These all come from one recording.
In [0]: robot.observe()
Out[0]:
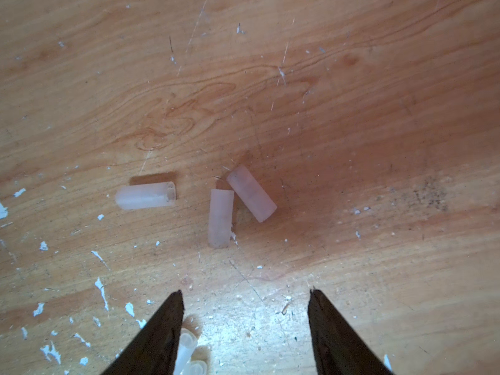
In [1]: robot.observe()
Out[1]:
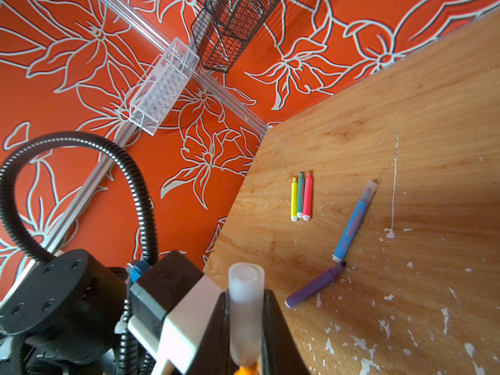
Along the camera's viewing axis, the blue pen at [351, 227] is 0.330 meters out.
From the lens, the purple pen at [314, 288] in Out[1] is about 0.337 meters away.
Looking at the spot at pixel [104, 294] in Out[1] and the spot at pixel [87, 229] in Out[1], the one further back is the spot at pixel [87, 229] in Out[1].
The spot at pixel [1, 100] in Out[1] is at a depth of 0.537 meters.
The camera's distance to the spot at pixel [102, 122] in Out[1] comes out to 0.645 meters.
